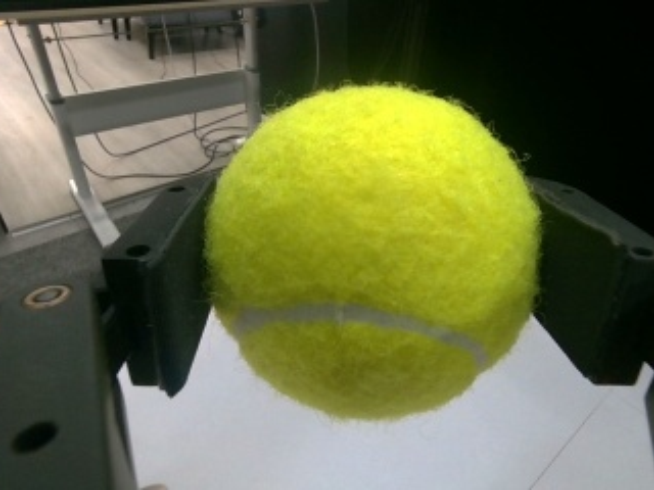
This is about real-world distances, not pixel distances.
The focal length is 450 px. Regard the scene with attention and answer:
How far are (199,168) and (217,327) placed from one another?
1.776m

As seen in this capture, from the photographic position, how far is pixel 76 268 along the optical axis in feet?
4.731

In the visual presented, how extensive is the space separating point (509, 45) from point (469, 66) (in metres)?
0.157

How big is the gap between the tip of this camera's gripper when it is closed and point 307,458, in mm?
250

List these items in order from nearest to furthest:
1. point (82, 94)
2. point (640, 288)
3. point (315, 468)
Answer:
point (640, 288) → point (315, 468) → point (82, 94)

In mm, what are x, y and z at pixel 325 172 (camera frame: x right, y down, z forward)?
(0, -12, 75)

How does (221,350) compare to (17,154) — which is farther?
(17,154)

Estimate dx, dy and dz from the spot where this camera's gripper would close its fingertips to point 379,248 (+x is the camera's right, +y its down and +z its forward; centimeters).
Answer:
(0.1, 0.5, -3.5)

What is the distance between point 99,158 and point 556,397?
2179 mm

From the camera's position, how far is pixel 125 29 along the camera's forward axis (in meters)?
3.828

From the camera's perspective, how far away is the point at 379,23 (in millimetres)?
1560

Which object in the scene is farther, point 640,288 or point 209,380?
point 209,380

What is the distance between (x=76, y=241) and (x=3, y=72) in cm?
218.6

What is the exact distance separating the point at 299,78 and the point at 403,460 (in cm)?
195.1

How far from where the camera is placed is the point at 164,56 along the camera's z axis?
3.552 meters

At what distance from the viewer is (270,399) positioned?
34.0 cm

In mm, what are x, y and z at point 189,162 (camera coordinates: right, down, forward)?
(-645, -388, 2091)

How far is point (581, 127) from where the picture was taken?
1.141m

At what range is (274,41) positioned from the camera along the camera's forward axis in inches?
80.93

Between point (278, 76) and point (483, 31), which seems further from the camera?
point (278, 76)

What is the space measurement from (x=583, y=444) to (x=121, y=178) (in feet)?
6.520

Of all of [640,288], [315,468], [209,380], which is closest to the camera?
[640,288]

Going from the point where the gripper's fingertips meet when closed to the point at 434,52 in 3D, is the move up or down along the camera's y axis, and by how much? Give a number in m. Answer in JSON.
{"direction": "up", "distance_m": 0.642}

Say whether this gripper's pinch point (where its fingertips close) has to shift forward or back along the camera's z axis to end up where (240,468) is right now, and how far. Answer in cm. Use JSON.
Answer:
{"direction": "forward", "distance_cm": 18.9}

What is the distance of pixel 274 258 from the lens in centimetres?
7.8

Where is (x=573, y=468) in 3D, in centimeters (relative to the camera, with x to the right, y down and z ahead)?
(17.5, 15.9, 30.8)

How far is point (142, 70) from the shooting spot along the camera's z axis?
10.552 feet
